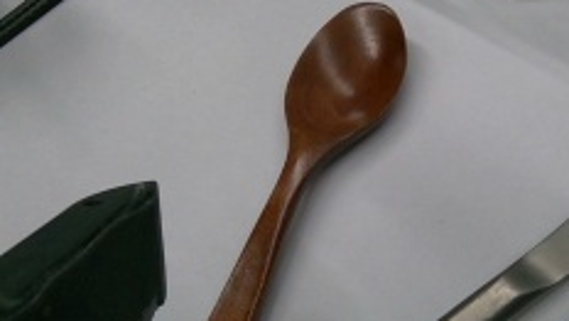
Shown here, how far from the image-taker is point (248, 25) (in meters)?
0.242

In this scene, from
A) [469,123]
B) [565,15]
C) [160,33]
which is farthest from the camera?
[160,33]

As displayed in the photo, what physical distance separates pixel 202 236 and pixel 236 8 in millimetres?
123

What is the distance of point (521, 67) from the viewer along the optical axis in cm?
18.8

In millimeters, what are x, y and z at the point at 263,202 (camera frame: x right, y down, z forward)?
(-6, 14, 177)

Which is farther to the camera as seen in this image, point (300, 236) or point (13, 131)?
point (13, 131)

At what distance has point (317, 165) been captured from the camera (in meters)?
0.171

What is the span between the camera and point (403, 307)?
0.467ft

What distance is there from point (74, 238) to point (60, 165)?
153 millimetres

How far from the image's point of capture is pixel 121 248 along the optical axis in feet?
0.245

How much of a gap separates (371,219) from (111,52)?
0.152 m

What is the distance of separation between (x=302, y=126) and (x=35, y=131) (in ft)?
0.378

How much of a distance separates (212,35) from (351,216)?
0.120 metres

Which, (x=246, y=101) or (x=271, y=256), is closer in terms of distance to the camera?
(x=271, y=256)

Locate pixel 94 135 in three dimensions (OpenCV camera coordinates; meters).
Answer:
(-0.072, -0.009, 0.218)

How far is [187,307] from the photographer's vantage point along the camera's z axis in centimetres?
15.9

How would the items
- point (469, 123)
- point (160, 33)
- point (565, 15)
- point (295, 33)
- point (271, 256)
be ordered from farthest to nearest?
point (160, 33) → point (295, 33) → point (565, 15) → point (469, 123) → point (271, 256)

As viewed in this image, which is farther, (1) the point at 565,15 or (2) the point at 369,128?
(1) the point at 565,15

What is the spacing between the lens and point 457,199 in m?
0.159

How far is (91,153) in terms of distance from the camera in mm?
212

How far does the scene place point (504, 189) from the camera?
157 millimetres

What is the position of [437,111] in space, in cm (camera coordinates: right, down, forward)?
(5.5, -1.7, 18.4)

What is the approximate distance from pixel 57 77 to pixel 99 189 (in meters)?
0.077
